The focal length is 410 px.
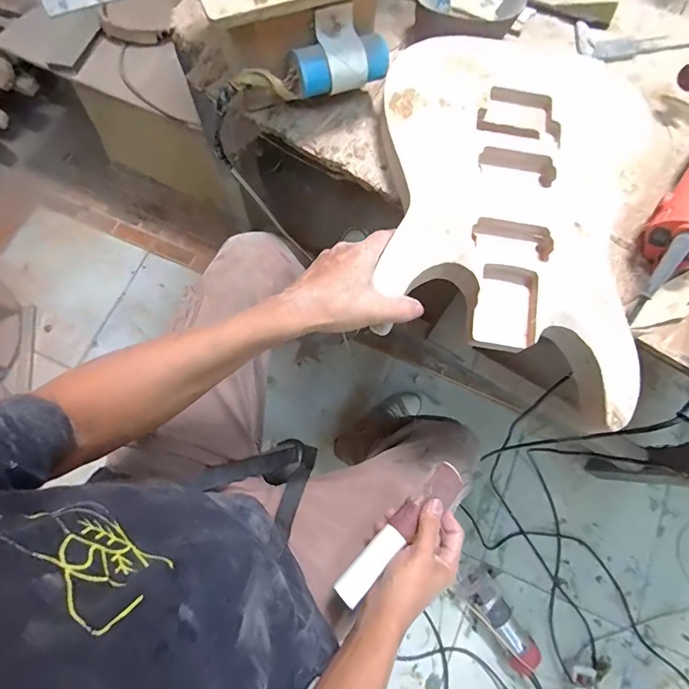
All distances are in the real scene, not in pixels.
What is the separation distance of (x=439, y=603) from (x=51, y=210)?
151.8cm

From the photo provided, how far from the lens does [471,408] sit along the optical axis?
106.1 centimetres

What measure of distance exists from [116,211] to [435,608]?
4.675 feet

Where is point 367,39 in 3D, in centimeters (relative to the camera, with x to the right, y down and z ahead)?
(2.5, -33.7, 45.2)

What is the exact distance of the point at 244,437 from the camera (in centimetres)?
56.2

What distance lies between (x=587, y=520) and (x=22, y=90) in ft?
6.431

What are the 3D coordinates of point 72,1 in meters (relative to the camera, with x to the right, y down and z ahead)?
(-0.360, -0.454, 0.540)

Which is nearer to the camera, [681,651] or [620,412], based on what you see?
[620,412]

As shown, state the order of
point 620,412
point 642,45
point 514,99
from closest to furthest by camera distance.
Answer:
1. point 620,412
2. point 514,99
3. point 642,45

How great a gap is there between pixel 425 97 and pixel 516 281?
0.232 metres

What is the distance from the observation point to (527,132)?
46.2cm

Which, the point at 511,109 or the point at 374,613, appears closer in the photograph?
the point at 374,613

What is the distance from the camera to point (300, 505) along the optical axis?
1.758 ft

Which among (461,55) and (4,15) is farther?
(4,15)

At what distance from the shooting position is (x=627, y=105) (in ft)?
1.615

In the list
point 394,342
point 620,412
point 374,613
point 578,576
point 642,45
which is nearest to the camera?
point 620,412

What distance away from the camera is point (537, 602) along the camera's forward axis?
100.1 centimetres

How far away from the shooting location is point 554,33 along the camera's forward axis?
548 millimetres

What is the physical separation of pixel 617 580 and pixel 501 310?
101.1 centimetres

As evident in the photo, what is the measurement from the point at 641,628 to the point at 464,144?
120.3cm

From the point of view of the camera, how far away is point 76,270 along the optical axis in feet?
3.863

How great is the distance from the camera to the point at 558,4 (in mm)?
555

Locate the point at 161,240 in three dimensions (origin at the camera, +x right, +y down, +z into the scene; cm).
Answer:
(-54.3, -30.9, 121.5)
